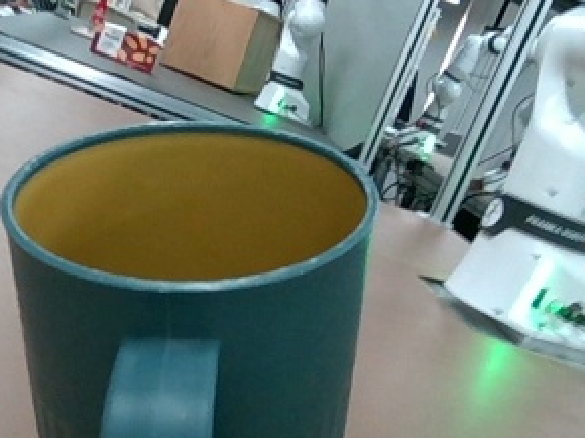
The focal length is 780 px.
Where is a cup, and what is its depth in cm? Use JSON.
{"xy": [190, 255], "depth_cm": 20.8}
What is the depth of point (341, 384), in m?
0.164
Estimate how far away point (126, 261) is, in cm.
20.5
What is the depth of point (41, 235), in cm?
17.5
